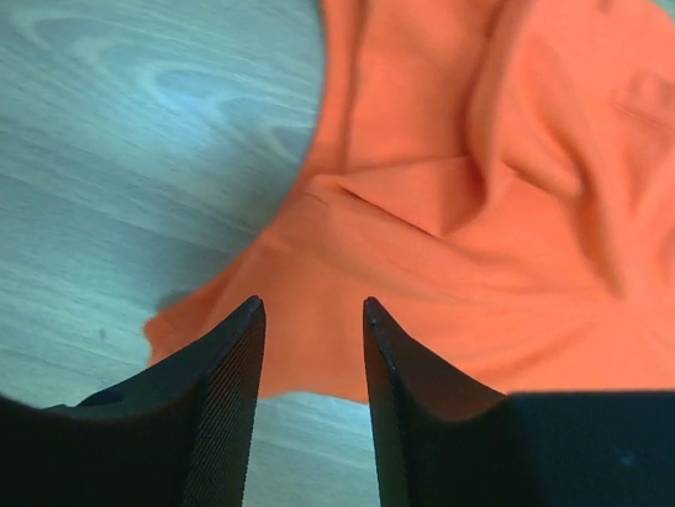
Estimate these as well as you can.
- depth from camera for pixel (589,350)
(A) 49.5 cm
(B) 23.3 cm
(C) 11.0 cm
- B
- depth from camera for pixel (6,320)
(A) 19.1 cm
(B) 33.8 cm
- A
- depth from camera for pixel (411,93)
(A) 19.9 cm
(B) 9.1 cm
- A
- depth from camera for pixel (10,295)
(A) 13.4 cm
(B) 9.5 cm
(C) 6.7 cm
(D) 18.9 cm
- D
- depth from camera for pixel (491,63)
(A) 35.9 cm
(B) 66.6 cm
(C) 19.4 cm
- C
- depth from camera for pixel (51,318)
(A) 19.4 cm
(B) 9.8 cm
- A
